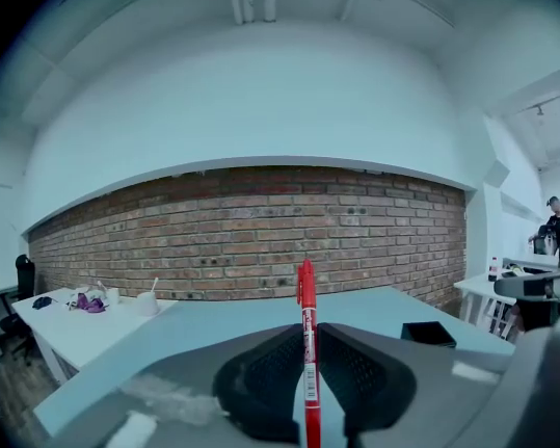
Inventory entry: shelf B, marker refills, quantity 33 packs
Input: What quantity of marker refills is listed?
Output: 33 packs
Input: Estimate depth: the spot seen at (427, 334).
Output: 192 mm
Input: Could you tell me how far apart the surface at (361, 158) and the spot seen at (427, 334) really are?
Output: 709 mm
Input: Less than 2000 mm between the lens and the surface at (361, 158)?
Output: yes
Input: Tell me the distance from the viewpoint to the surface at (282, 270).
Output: 737 mm
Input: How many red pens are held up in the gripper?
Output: There is one red pen.
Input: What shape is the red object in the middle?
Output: It is long, thin and roughly cylindrical.
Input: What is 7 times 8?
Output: 7 times 8 is 56.
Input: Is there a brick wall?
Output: Yes, a brick wall runs across the background.
